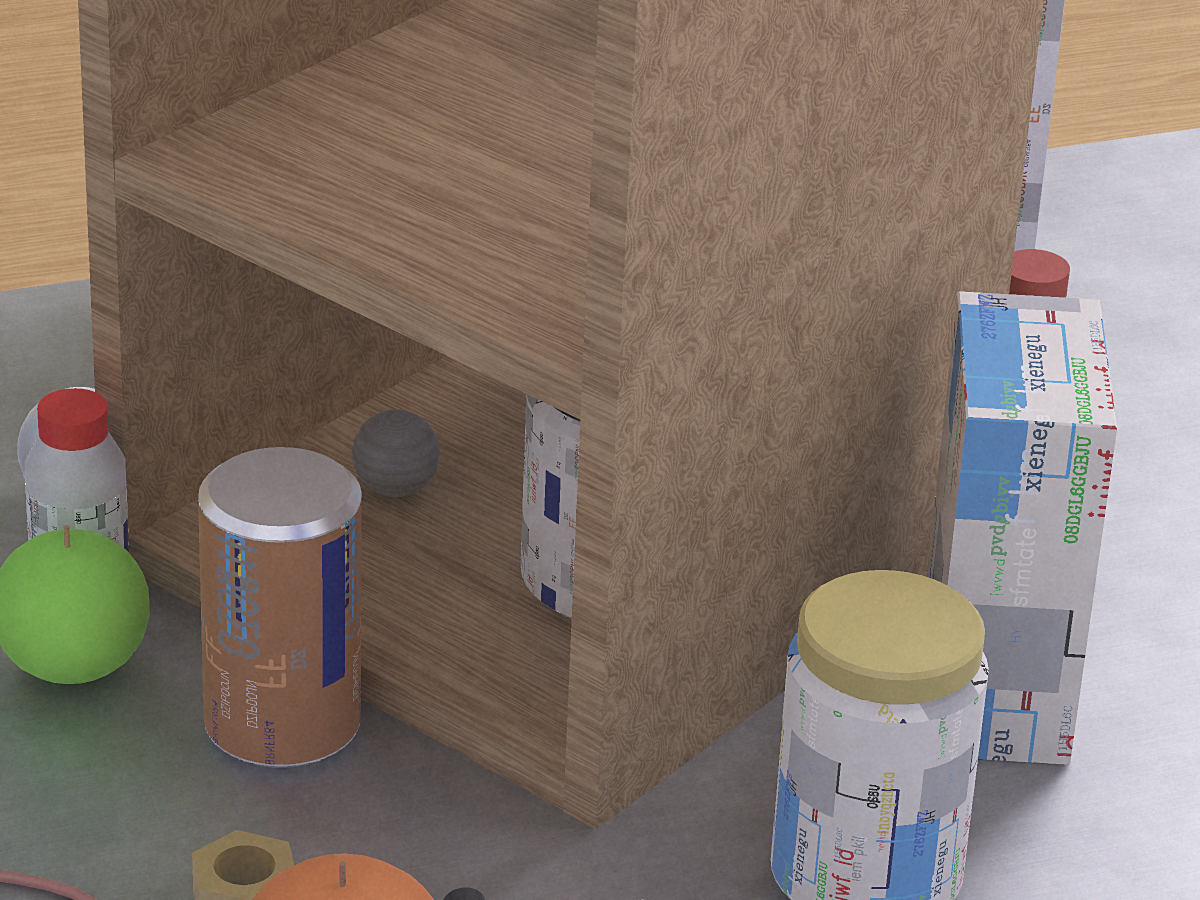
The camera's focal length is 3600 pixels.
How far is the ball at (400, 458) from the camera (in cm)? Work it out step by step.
Actual size: about 3.9 cm
Edges: (365, 422), (426, 484)
Apparent size = sqrt((426 - 365)^2 + (484 - 422)^2) = 87 px
Depth = focal length * actual size / apparent size = 3600 * 3.9 / 87 = 161.4 cm
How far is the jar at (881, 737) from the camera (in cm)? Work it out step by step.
Actual size: about 7.6 cm
Edges: (782, 729), (978, 746)
Apparent size = sqrt((978 - 782)^2 + (746 - 729)^2) = 197 px
Depth = focal length * actual size / apparent size = 3600 * 7.6 / 197 = 138.9 cm
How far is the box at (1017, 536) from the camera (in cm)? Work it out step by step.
Actual size: about 19.7 cm
Edges: (993, 759), (1044, 296)
Apparent size = sqrt((1044 - 993)^2 + (759 - 296)^2) = 466 px
Depth = focal length * actual size / apparent size = 3600 * 19.7 / 466 = 152.2 cm
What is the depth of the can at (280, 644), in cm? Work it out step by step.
Actual size: about 13.4 cm
Edges: (280, 447), (280, 767)
Apparent size = 767 - 447 = 320 px
Depth = focal length * actual size / apparent size = 3600 * 13.4 / 320 = 150.8 cm
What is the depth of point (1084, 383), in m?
1.458
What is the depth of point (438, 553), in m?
1.607
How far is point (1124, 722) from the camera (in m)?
1.551
